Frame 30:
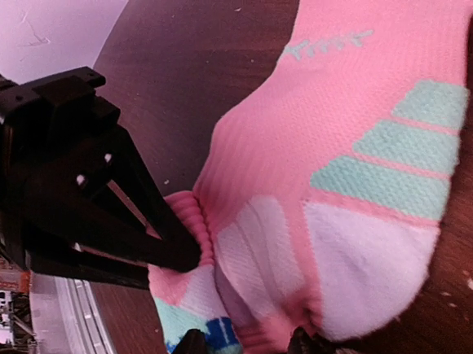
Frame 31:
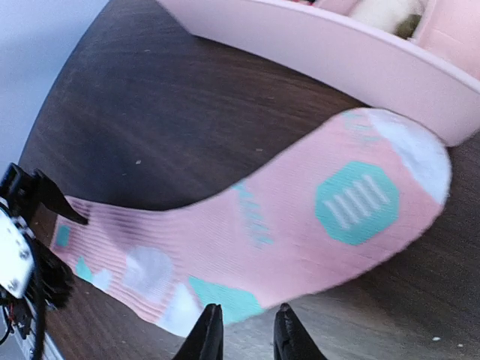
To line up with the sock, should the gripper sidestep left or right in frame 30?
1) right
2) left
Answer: 1
